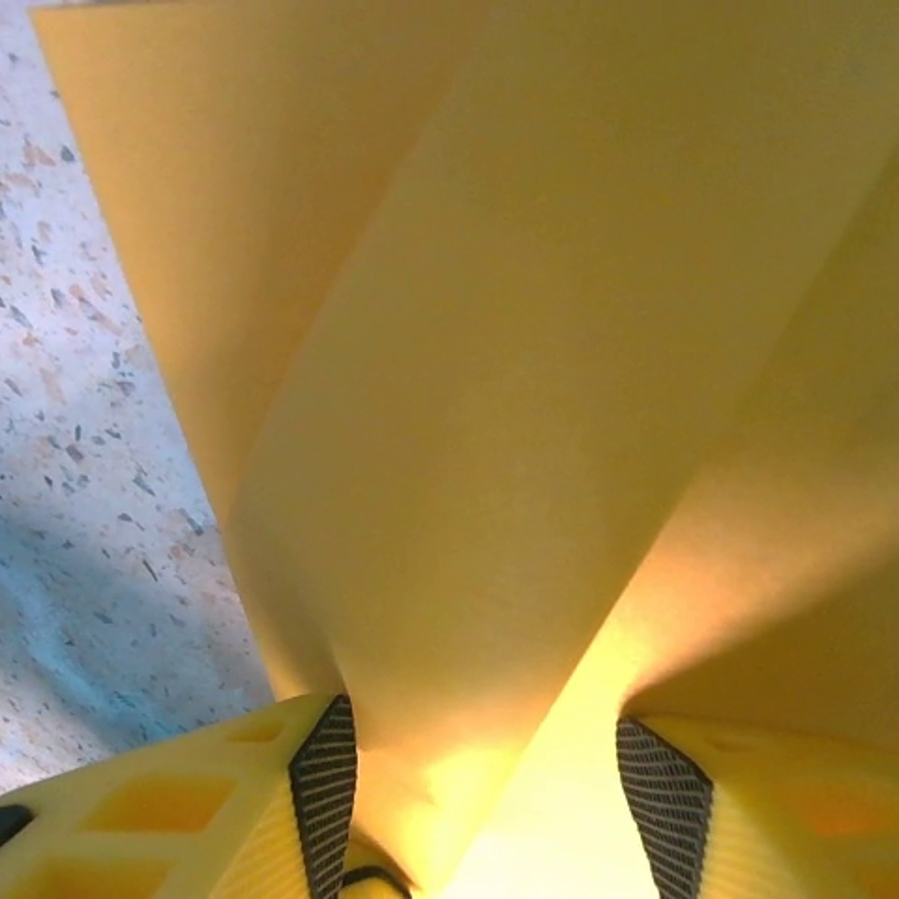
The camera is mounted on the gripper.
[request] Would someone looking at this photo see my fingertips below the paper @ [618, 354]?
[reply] Yes
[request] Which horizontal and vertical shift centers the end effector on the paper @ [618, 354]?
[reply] Right by 0.9 cm, then up by 5.3 cm
